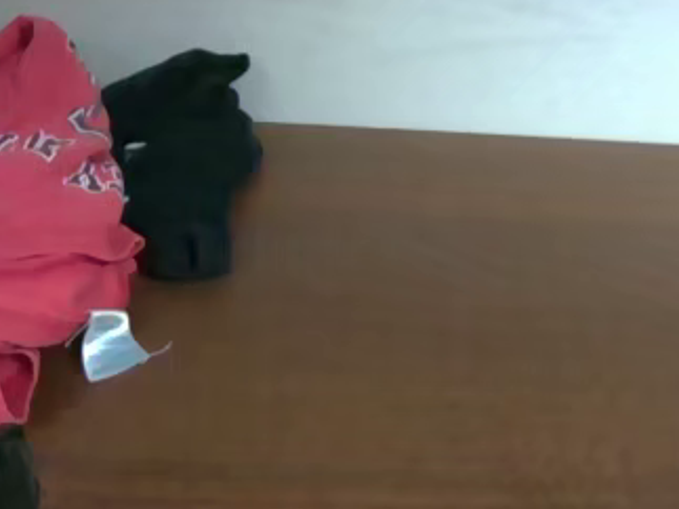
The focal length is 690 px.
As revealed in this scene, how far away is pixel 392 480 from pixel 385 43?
39.6 centimetres

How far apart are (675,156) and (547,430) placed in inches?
14.21

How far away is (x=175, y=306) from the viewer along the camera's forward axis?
1.289ft

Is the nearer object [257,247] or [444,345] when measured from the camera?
[444,345]

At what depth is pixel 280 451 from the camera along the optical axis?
308 millimetres

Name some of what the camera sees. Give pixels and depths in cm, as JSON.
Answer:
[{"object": "white label", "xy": [110, 350], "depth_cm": 35.4}, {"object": "black garment", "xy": [186, 154], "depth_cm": 47.4}]

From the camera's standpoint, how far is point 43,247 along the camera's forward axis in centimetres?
34.8

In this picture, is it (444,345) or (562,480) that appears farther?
(444,345)

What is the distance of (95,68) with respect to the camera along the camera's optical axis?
23.89 inches

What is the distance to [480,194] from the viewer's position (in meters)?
0.507

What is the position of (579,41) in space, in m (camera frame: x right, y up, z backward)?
(0.205, 0.182, -0.563)

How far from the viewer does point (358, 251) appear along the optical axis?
1.448ft

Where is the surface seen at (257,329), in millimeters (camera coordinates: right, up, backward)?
(-44, -40, -376)

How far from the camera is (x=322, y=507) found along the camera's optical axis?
0.929 ft

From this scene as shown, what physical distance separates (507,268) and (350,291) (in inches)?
4.04

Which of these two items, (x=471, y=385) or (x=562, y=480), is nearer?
(x=562, y=480)

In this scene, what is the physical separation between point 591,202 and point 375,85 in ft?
0.706

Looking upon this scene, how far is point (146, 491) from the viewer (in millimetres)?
290
